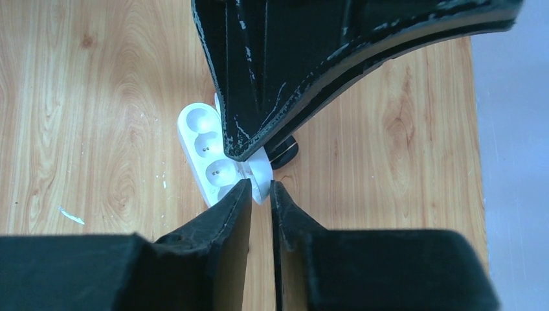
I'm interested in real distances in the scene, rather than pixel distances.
The distance of pixel (492, 224) from pixel (71, 94) is about 62.8 cm.
Pixel (492, 224) appears at a camera distance of 43.8 cm.
Depth-wise, pixel (406, 209) exceeds the white charging case at (204, 152) by 26.8 cm.
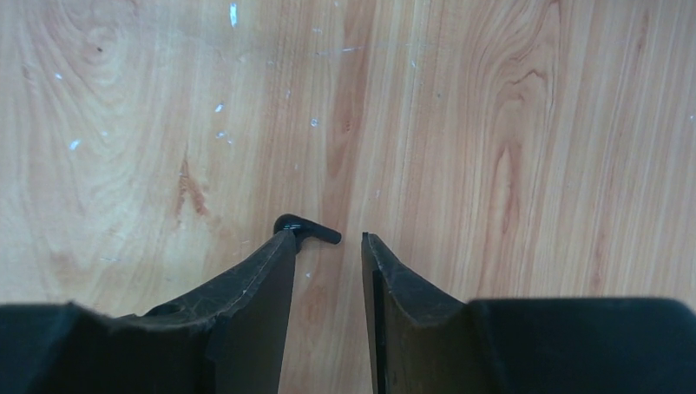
The distance of the earbud at (305, 229) from pixel (389, 32) is about 9.9 cm.
The wooden counter at (498, 122) appears at a camera distance of 19.8 cm.
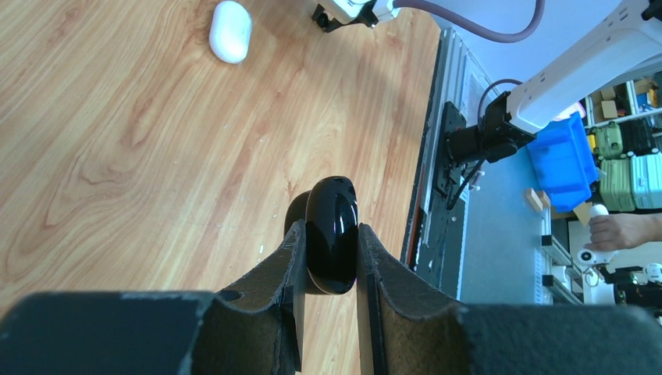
The distance of pixel (329, 216) from the glossy black charging case at (332, 254) is about 1.6 cm.
Pixel (539, 211) appears at a camera distance of 90.7 cm.
